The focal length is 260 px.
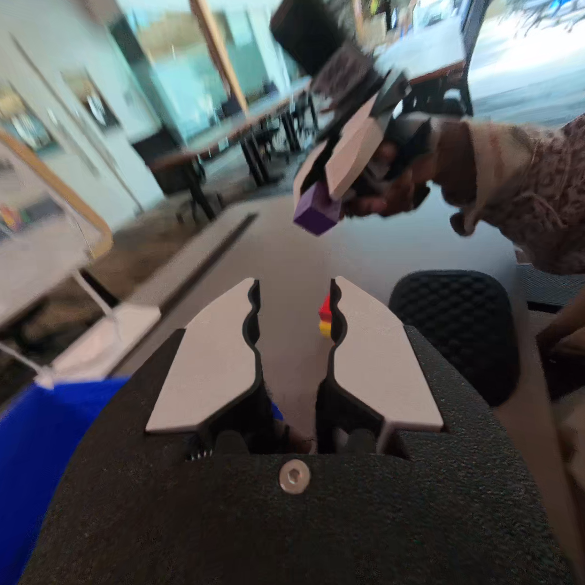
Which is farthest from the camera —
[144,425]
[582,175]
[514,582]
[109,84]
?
[109,84]

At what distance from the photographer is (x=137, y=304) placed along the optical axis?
593mm

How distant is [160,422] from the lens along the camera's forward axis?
0.208ft

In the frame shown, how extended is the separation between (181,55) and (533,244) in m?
6.206

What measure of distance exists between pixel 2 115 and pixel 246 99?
11.213 ft

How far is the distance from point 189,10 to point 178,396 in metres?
6.580

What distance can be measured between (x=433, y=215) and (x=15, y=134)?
5099 millimetres

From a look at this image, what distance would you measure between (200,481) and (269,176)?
150.59 inches

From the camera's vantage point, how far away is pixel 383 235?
0.483 m

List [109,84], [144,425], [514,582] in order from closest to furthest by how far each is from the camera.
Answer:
[514,582] → [144,425] → [109,84]

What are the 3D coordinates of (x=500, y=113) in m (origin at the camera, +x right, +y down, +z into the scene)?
(1.964, -1.686, 2.440)

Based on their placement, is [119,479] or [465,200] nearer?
[119,479]

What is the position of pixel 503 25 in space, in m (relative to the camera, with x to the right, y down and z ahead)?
(3.280, -4.147, 4.035)

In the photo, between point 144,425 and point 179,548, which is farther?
point 144,425

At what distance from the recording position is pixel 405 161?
0.623 feet

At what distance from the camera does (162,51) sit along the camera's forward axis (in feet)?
14.117

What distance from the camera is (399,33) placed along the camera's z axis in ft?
13.188

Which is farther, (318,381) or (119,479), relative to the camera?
(318,381)

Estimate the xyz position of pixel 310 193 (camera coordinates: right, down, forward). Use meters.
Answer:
(0.011, -0.060, 0.157)

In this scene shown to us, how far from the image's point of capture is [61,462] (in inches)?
12.15

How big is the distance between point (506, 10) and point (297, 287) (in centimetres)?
635.0

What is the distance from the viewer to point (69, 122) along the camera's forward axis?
376.1 cm

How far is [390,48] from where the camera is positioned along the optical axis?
2555 millimetres
